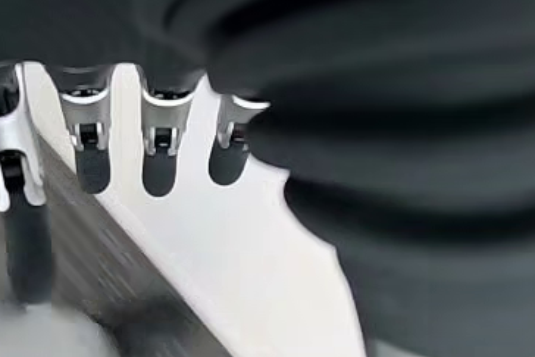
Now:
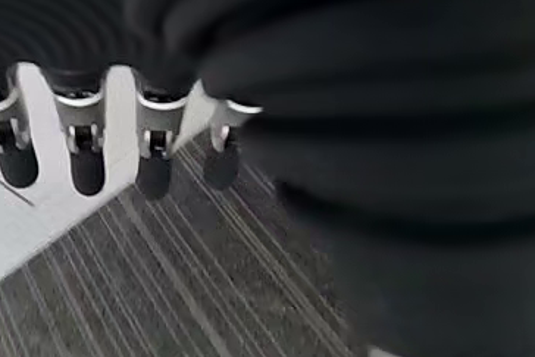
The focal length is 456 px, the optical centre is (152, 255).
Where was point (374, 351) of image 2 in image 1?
on the gripper
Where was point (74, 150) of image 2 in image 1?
on the gripper
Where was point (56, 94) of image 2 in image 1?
on the gripper
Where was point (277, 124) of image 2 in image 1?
on the gripper
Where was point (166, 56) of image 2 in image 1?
on the gripper
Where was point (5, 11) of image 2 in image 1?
on the gripper
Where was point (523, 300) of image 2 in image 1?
on the gripper
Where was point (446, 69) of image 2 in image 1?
on the gripper
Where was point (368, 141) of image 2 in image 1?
on the gripper
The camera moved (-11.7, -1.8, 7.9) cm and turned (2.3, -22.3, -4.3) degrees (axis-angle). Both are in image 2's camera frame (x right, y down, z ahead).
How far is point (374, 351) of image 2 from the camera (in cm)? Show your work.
In image 1: it moves with the camera, so can't triangulate
Depth by eye ≈ 8.3 cm
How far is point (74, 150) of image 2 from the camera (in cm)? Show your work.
In image 1: it moves with the camera, so can't triangulate
Depth by eye ≈ 16.8 cm
